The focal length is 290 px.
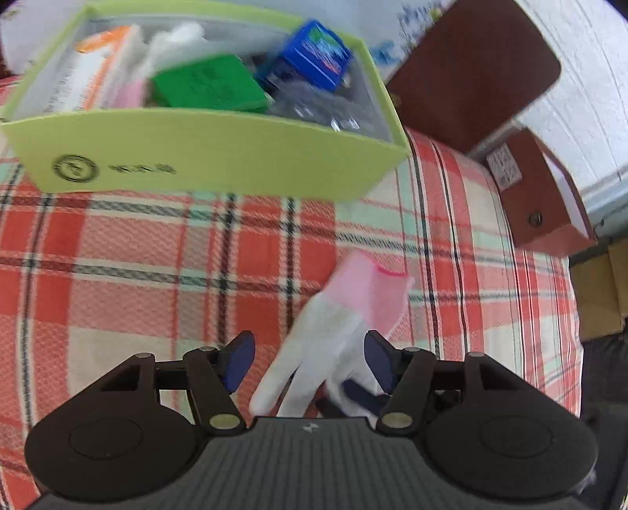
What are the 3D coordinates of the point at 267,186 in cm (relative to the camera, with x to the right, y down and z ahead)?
(-3.2, -6.1, 21.8)

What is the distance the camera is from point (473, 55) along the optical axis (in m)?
0.232

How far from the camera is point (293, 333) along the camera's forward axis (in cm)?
20.5

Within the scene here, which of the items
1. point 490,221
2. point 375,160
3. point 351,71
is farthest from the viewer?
point 490,221

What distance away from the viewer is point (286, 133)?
6.22 inches

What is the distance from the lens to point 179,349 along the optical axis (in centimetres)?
17.4

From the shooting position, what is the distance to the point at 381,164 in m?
0.200

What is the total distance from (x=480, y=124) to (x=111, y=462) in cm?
49.2

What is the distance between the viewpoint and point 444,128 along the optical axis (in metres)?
0.359

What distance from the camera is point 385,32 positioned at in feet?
0.723

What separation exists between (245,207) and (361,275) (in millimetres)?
110

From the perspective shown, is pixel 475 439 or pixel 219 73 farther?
pixel 219 73

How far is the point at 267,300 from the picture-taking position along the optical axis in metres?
0.209

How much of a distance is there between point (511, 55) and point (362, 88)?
0.214 m

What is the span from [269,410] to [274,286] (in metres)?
0.091

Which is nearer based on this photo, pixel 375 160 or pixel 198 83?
pixel 198 83

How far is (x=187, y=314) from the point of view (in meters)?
0.183

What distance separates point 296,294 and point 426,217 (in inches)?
7.22

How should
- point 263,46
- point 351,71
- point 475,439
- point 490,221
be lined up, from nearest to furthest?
point 475,439
point 263,46
point 351,71
point 490,221

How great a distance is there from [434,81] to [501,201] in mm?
236

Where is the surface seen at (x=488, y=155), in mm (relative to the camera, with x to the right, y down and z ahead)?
(315, -194, 417)

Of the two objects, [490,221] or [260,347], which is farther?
[490,221]

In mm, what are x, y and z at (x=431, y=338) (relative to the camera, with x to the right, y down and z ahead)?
(120, 72, 265)
